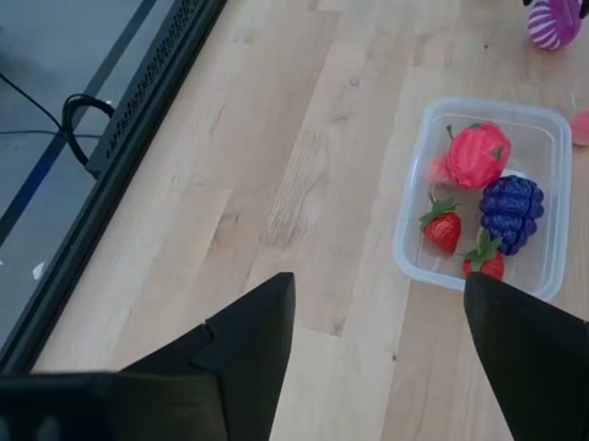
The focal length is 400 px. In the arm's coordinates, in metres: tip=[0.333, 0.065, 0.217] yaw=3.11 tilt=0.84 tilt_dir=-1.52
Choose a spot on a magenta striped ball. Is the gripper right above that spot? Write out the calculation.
Magenta striped ball: pixel (555, 22)
Going straight down, the gripper lands at: (386, 383)
Error right in the image ≈ 0.187 m
Error up in the image ≈ 0.337 m
Image right, in the arm's axes = (cos(yaw), sin(yaw)) = (cos(3.11), sin(3.11)) = (-1.000, 0.032)
Image up, in the arm's axes = (-sin(yaw), cos(yaw)) = (-0.032, -1.000)
Move = error right × image right + error up × image up = 0.187 × (-1.000, 0.032) + 0.337 × (-0.032, -1.000) = (-0.198, -0.331) m
Goal = tip + move = (0.333, 0.065) + (-0.198, -0.331) = (0.135, -0.266) m
Length of the move = √((-0.198)² + (-0.331)²) = 0.386 m
Lined up (within 0.02 m)? 0.386 ≥ 0.02, so no
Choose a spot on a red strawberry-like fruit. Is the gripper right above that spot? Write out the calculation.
Red strawberry-like fruit: pixel (439, 222)
Going straight down, the gripper lands at: (386, 383)
Error right in the image ≈ 0.049 m
Error up in the image ≈ 0.122 m
Image right, in the arm's axes = (cos(yaw), sin(yaw)) = (cos(3.11), sin(3.11)) = (-1.000, 0.032)
Image up, in the arm's axes = (-sin(yaw), cos(yaw)) = (-0.032, -1.000)
Move = error right × image right + error up × image up = 0.049 × (-1.000, 0.032) + 0.122 × (-0.032, -1.000) = (-0.053, -0.120) m
Goal = tip + move = (0.333, 0.065) + (-0.053, -0.120) = (0.280, -0.055) m
Length of the move = √((-0.053)² + (-0.120)²) = 0.131 m
Lined up (within 0.02 m)? 0.131 ≥ 0.02, so no
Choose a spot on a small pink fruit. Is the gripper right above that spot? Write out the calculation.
Small pink fruit: pixel (587, 126)
Going straight down, the gripper lands at: (386, 383)
Error right in the image ≈ 0.193 m
Error up in the image ≈ 0.215 m
Image right, in the arm's axes = (cos(yaw), sin(yaw)) = (cos(3.11), sin(3.11)) = (-1.000, 0.032)
Image up, in the arm's axes = (-sin(yaw), cos(yaw)) = (-0.032, -1.000)
Move = error right × image right + error up × image up = 0.193 × (-1.000, 0.032) + 0.215 × (-0.032, -1.000) = (-0.200, -0.209) m
Goal = tip + move = (0.333, 0.065) + (-0.200, -0.209) = (0.133, -0.144) m
Length of the move = √((-0.200)² + (-0.209)²) = 0.289 m
Lined up (within 0.02 m)? 0.289 ≥ 0.02, so no
